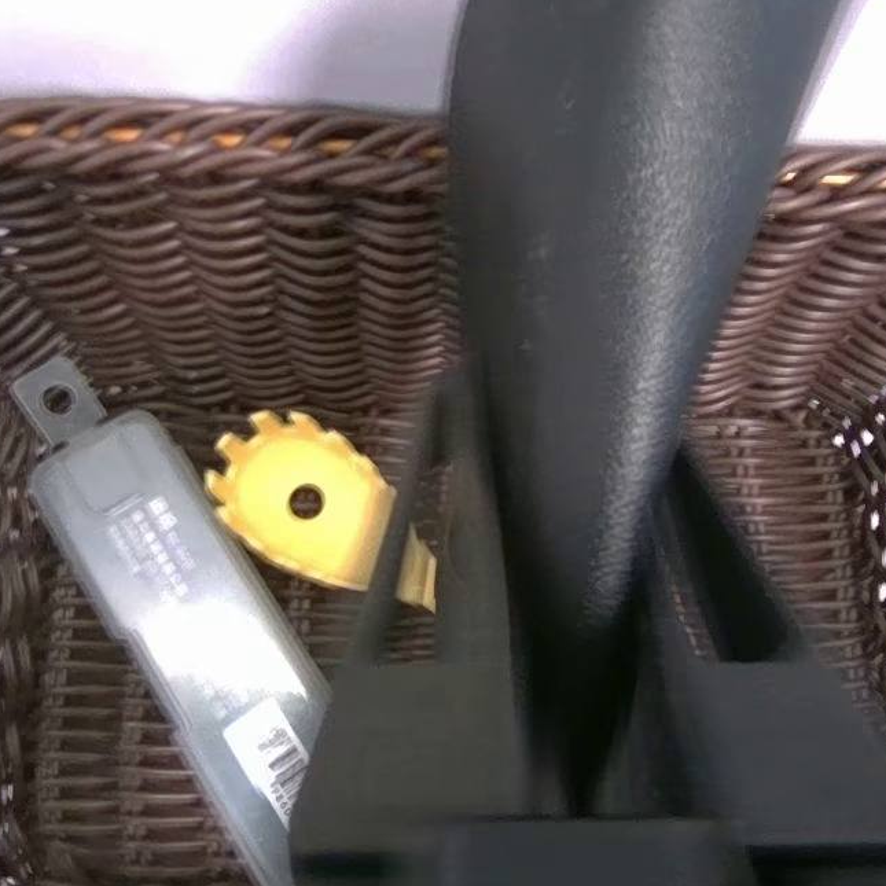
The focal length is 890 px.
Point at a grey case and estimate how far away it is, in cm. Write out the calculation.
Location: (179, 581)
Opposite edges: (130, 649), (257, 574)
Apparent size = √((257 − 130)² + (649 − 574)²) = 147 px
Physical size ≈ 3.6 cm
Depth = focal length × physical size / apparent size = 890 × 3.6 / 147 = 21.8 cm
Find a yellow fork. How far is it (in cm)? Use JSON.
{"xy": [308, 517], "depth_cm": 24.4}
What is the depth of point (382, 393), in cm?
25.2
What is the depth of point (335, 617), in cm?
24.1
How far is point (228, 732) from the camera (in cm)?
21.2
